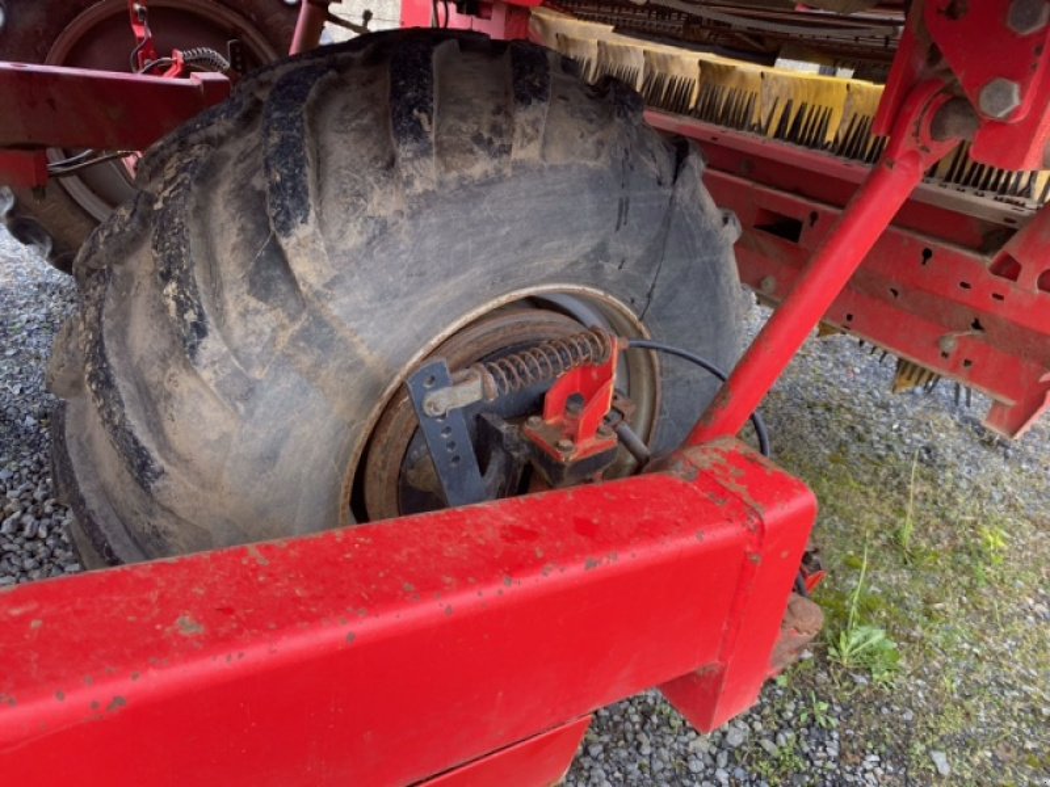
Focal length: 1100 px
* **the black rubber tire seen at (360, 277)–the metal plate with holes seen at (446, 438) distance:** 0.32 meters
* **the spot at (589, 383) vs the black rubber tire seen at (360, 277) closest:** the black rubber tire seen at (360, 277)
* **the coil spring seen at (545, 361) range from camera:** 1.92 meters
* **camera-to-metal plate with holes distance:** 1.88 meters
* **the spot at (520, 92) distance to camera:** 1.87 meters
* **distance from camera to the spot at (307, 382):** 1.76 meters
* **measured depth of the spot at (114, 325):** 1.78 meters
